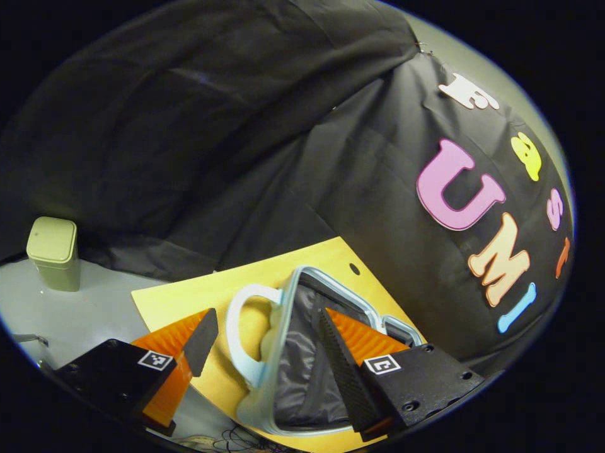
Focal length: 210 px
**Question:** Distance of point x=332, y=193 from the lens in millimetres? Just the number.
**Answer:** 800

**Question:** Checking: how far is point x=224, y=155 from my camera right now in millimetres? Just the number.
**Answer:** 569

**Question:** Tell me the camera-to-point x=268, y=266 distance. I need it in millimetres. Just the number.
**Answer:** 362

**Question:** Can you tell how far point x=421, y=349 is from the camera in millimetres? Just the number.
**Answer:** 70

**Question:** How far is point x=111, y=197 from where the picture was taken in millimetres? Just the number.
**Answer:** 400

